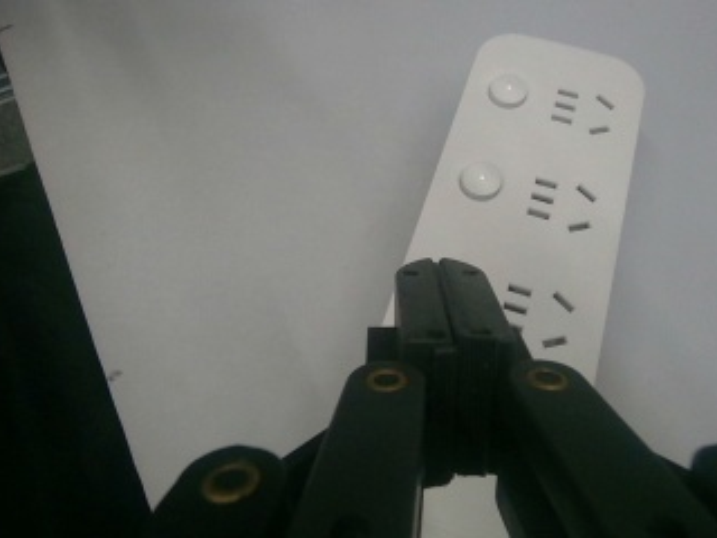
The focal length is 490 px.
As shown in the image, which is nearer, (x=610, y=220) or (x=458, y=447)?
(x=458, y=447)

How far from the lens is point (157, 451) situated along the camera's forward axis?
6.80 inches

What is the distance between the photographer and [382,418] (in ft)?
0.20

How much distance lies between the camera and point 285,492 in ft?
0.18

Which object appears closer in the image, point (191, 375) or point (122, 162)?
point (191, 375)

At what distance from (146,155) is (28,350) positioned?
0.10 m

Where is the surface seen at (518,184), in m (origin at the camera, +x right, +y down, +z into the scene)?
(0.057, -0.030, 0.170)

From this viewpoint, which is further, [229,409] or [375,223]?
[375,223]

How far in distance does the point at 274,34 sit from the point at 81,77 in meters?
0.09

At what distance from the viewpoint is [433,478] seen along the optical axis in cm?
7.4

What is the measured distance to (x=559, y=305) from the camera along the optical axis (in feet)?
0.50

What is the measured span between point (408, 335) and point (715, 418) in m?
0.16

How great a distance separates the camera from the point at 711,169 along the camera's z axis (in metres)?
0.20

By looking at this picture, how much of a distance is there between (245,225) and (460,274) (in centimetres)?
13.2

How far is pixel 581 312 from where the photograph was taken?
152 mm

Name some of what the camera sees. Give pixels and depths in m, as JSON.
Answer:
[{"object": "strip", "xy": [543, 144], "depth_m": 0.175}]

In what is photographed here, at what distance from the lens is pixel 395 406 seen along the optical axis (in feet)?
0.21

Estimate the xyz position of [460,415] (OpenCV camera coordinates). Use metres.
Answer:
(0.015, 0.022, 0.073)
